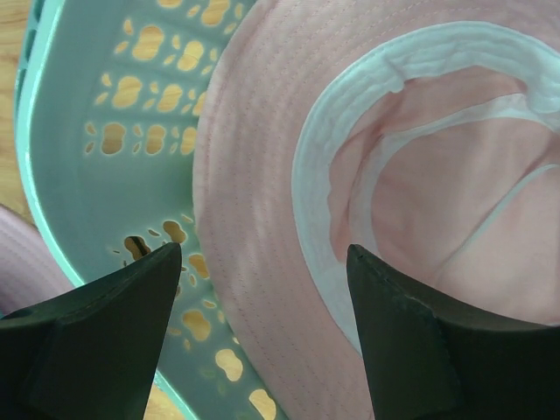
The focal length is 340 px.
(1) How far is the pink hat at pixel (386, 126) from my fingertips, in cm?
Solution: roughly 12.2cm
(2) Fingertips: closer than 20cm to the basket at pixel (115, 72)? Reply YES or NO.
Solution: YES
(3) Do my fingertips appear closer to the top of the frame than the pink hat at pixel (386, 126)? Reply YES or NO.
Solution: NO
